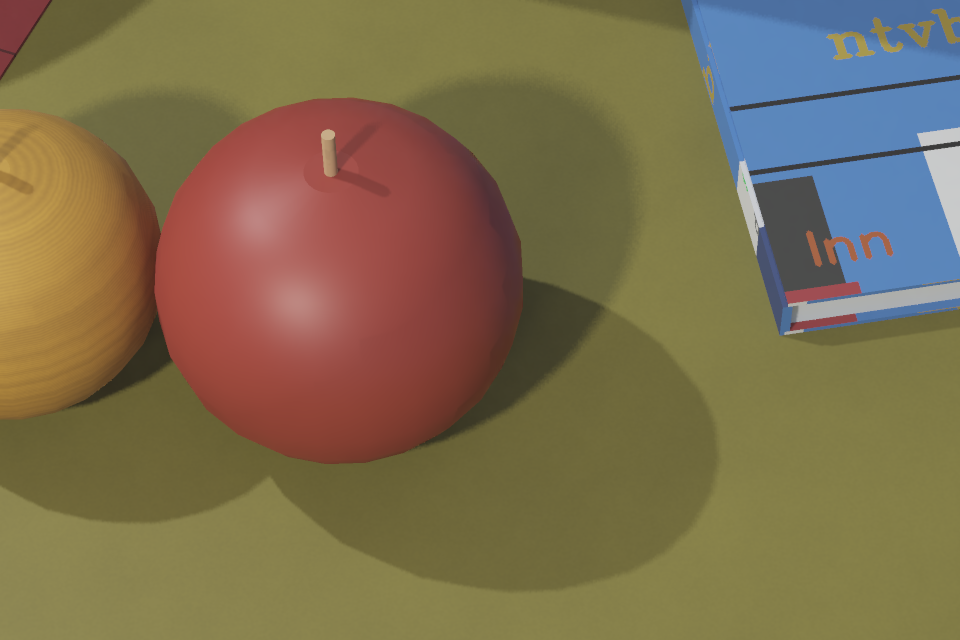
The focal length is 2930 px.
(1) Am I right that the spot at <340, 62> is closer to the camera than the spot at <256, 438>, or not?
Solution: no
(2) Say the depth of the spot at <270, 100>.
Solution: about 627 millimeters
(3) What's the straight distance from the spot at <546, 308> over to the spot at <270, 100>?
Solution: about 81 millimeters
